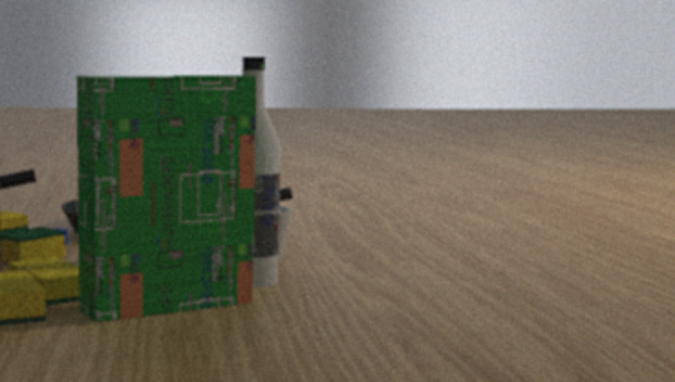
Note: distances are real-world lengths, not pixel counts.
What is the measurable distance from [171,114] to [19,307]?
28.0 centimetres

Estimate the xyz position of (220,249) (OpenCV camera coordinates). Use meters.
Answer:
(-0.140, 0.070, 1.119)

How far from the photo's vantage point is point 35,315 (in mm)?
1024

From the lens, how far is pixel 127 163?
1033mm

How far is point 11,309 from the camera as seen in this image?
3.310 ft

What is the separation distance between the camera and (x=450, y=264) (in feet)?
4.70

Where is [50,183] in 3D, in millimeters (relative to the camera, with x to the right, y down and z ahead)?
(-686, -19, 2179)

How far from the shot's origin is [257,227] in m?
1.23

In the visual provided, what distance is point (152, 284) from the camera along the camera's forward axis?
107.1 centimetres

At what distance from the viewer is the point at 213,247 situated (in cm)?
111.3

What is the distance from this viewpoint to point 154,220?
1.06 m

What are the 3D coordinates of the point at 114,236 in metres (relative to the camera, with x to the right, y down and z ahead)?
(-0.251, 0.052, 1.035)

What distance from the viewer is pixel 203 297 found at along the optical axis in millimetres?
1114
